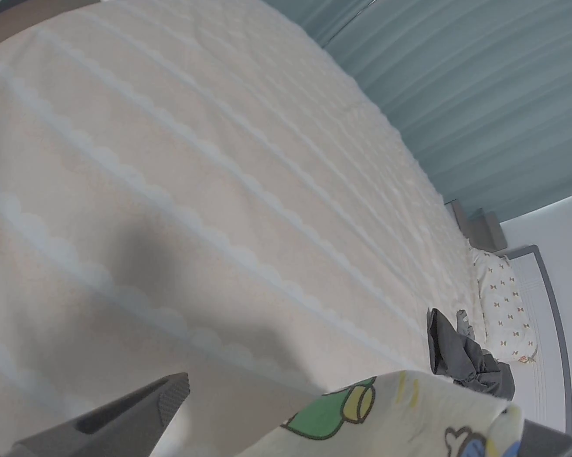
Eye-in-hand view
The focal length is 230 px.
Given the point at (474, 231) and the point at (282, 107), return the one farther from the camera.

the point at (474, 231)

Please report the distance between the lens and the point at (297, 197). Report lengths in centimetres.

27.3cm

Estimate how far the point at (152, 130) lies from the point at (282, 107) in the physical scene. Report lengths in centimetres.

21.6cm

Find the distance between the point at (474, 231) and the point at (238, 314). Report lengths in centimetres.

189.5cm

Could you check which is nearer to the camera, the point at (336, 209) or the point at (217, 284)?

the point at (217, 284)

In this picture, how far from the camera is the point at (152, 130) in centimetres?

18.9cm

